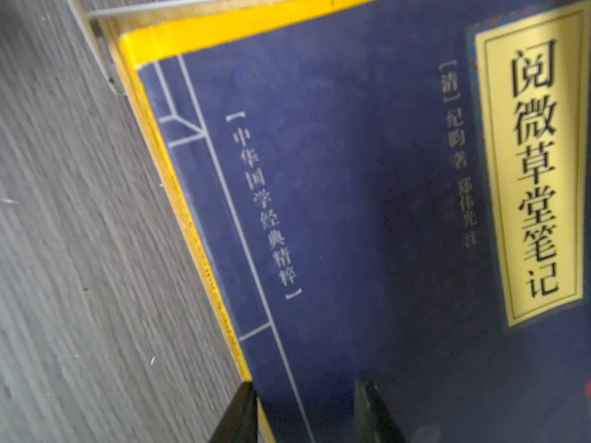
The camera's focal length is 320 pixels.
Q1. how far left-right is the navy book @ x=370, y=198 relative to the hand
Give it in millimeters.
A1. 17 mm right.

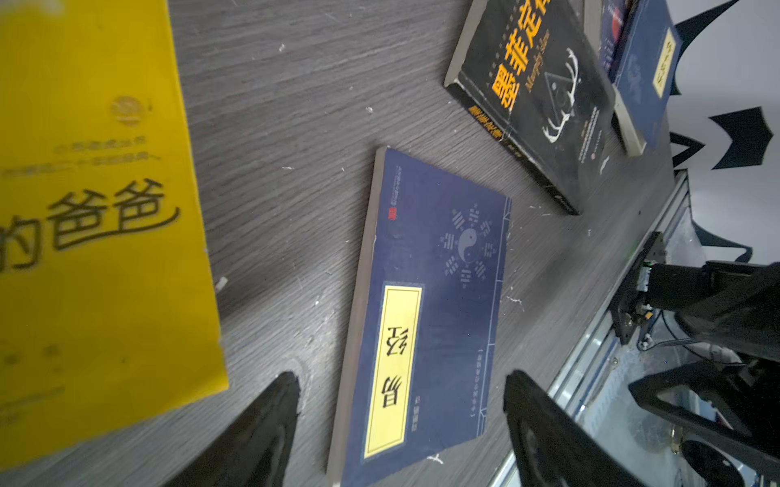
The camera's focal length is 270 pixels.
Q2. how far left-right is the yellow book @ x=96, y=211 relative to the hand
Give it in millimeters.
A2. 102 mm left.

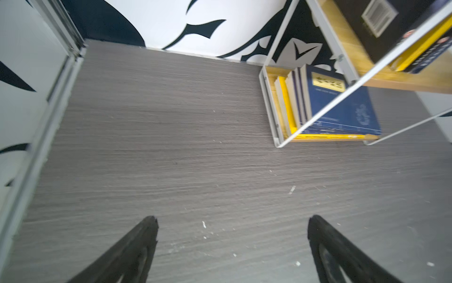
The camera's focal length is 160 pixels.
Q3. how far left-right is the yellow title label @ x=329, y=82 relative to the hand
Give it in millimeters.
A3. 222 mm right.

